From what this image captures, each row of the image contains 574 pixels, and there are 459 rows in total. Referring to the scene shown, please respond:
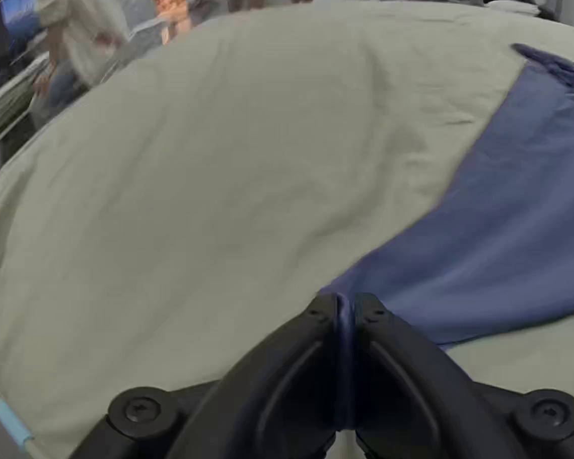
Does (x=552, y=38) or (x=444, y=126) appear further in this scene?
(x=552, y=38)

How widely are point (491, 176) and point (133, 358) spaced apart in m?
0.248

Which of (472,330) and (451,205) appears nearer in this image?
(472,330)

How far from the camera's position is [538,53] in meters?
0.264

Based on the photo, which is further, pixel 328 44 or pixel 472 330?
pixel 328 44

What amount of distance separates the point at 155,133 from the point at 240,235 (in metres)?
0.194

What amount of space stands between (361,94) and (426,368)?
254 millimetres

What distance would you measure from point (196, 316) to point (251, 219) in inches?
2.66

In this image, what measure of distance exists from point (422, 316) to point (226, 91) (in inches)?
12.54

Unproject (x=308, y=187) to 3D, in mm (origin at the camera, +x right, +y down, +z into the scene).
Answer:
(14, -27, 186)

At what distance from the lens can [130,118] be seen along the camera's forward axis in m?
0.336

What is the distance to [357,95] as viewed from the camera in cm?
25.8

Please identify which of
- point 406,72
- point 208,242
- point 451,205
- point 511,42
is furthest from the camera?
point 511,42

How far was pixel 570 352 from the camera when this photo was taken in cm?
8.5

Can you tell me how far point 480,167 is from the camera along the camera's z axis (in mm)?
163

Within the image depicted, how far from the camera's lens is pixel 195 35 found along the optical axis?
67.7cm

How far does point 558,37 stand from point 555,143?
59.6 centimetres

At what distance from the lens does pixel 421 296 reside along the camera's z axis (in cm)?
13.8

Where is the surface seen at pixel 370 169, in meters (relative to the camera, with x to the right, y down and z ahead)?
(0.057, -0.040, 0.185)

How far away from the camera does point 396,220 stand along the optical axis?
0.156 m

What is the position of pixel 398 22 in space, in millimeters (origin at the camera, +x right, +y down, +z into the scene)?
(223, -437, 460)

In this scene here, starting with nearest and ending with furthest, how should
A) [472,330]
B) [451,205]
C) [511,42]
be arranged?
[472,330] < [451,205] < [511,42]

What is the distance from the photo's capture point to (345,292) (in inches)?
5.74
